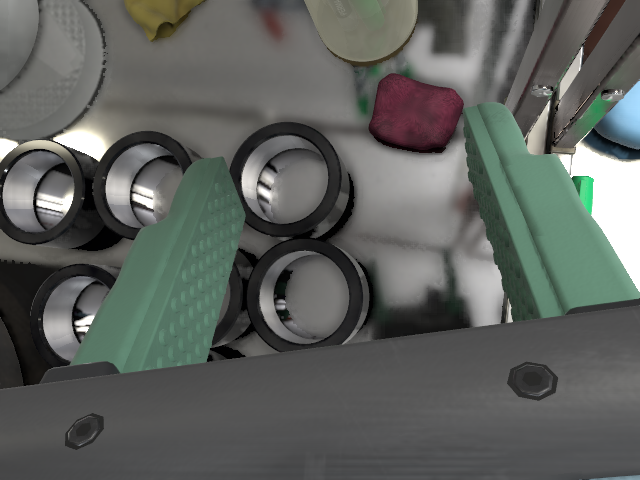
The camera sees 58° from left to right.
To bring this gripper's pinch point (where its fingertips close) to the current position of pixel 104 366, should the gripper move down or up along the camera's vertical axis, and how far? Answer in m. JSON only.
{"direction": "down", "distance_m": 0.040}

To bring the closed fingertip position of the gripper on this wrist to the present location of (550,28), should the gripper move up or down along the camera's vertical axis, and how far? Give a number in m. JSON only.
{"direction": "up", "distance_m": 0.051}

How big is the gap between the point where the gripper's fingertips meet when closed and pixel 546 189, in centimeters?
5.9

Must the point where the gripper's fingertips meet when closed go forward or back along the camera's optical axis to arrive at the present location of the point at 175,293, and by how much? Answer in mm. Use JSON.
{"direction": "back", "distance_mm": 42}

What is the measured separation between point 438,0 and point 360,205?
13.8cm

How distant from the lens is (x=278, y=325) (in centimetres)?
34.5

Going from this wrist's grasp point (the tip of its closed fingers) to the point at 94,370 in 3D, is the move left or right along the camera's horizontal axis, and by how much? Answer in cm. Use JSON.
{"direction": "left", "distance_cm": 4.2}

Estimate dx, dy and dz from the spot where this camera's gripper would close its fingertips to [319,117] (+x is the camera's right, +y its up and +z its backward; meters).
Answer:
(-0.007, 0.059, -0.215)

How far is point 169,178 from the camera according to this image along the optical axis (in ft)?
1.25

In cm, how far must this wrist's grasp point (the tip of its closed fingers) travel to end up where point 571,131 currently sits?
18.7

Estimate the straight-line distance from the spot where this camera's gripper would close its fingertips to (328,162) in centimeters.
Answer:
17.7

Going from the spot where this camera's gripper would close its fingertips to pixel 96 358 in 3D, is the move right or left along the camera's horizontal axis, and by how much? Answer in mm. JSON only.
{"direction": "left", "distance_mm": 44}

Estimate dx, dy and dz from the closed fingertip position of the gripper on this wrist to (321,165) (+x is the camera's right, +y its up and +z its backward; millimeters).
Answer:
(-6, 27, -211)

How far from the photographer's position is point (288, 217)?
36.4 cm

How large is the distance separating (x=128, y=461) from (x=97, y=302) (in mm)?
347

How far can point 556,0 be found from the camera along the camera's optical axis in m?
0.19

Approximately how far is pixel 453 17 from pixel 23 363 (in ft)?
1.19

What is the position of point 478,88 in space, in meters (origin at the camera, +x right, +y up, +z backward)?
(0.097, 0.092, -0.348)

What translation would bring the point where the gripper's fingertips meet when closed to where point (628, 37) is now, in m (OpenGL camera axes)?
(0.100, 0.050, -0.046)

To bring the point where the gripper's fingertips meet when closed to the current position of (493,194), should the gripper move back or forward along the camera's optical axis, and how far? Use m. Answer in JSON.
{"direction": "back", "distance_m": 0.042}
